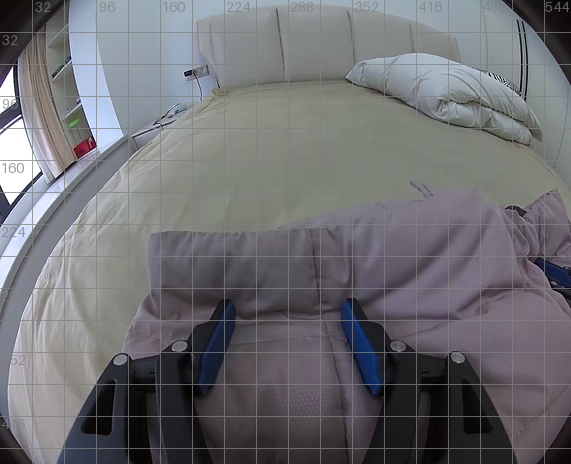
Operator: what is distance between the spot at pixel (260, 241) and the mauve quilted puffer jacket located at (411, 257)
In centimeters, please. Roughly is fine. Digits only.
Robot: 8
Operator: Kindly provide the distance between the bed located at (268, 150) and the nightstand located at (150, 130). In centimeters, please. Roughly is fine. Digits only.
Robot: 125
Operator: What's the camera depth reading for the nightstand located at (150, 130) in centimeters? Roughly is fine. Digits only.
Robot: 105
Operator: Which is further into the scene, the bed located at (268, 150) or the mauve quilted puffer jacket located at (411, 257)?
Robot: bed
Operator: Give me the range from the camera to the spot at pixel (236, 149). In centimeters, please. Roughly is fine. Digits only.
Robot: 34
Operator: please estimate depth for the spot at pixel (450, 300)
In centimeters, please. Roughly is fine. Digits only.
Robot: 9
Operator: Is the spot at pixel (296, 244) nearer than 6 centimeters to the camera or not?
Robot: no
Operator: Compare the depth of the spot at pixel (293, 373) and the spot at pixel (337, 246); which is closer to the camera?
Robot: spot at pixel (293, 373)
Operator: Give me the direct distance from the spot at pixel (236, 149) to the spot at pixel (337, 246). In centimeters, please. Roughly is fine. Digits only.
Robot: 30
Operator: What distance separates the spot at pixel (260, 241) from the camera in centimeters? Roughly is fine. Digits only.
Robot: 12
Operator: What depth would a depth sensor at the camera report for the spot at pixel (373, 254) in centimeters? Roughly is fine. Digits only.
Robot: 11
